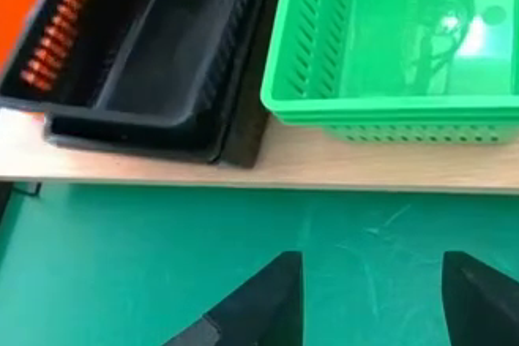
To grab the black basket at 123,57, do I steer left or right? Left.
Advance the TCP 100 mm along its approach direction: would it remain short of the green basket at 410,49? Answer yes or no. Yes.
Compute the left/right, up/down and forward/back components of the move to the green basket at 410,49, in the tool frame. 3.4 cm right / 3.1 cm up / 18.6 cm forward.
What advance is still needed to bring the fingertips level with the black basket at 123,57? Approx. 25.1 cm.
